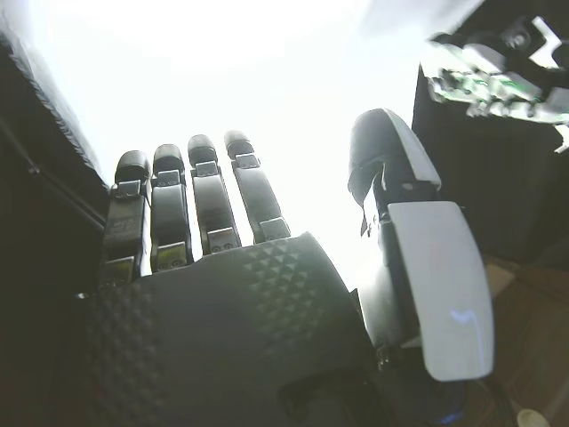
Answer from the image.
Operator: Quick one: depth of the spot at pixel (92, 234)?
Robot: It's about 33.7 cm away.
